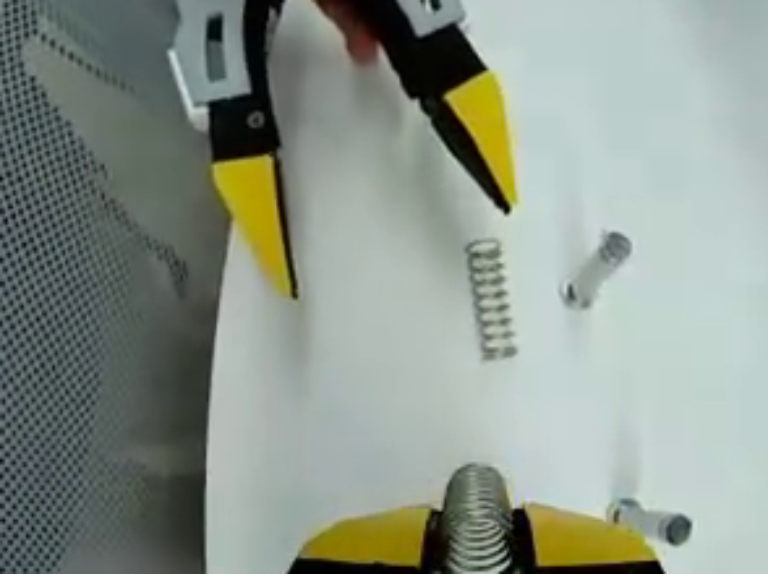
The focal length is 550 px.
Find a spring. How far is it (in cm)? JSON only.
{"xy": [484, 254], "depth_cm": 25.0}
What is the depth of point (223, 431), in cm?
22.4
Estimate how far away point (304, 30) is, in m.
0.302
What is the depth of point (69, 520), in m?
0.179
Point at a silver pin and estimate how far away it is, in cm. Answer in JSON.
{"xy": [612, 251], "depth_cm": 18.9}
